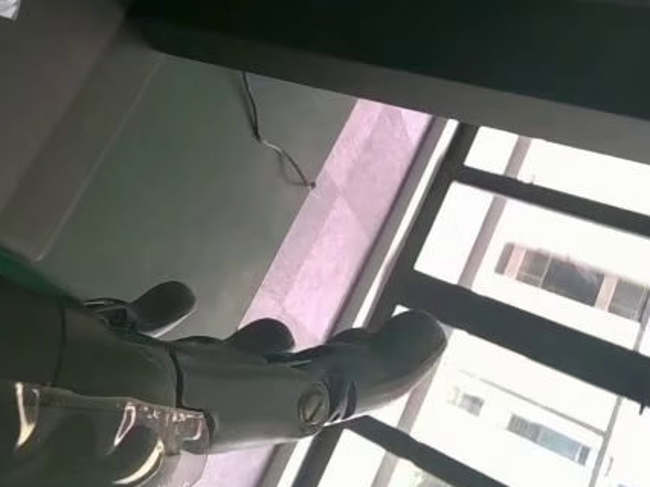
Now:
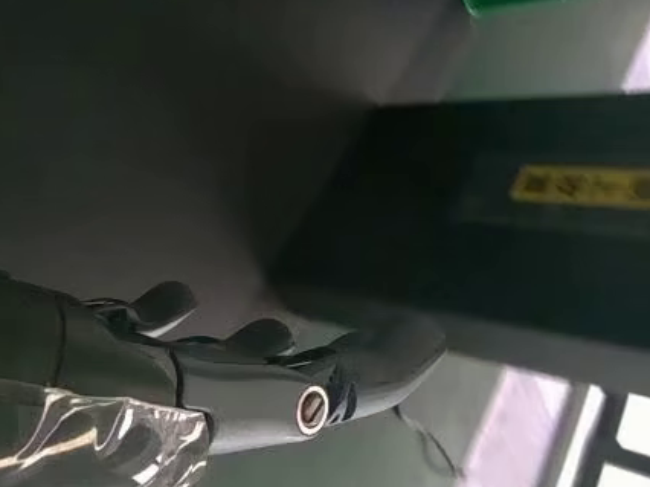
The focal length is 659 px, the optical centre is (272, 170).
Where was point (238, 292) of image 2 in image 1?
[101, 30]
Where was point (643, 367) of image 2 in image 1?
[428, 89]
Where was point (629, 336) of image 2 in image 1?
[420, 65]
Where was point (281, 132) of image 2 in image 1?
out of view
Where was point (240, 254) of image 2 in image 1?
out of view
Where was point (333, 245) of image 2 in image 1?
out of view
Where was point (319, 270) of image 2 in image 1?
[175, 9]
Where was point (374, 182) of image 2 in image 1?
out of view
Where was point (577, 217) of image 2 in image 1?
out of view
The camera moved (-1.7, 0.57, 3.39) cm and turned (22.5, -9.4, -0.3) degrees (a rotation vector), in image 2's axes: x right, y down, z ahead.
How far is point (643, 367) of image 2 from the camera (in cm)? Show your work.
Match in image 1: (428, 89)
Lens distortion: small
Without the rotation = (428, 89) rotated by (-22.5, 9.4, 0.3) degrees = (556, 357)
Shift in x = 556 - 643 = -87 px
Pixels from centre = 556 - 272 = 284 px
Depth = (focal length * move right - pixels from centre * move ahead) / shift = (659 * (-1.7) - 284 * 3.39) / (-87) = (-1120.3 - 962.76) / (-87) = -2083.06 / (-87) = 23.9 cm
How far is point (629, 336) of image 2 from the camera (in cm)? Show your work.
Match in image 1: (420, 65)
Lens distortion: small
Without the rotation = (420, 65) rotated by (-22.5, 9.4, 0.3) degrees = (544, 331)
Shift in x = 544 - 629 = -85 px
Pixels from centre = 544 - 272 = 272 px
Depth = (focal length * move right - pixels from centre * move ahead) / shift = (659 * (-1.7) - 272 * 3.39) / (-85) = (-1120.3 - 922.08) / (-85) = -2042.38 / (-85) = 24.0 cm
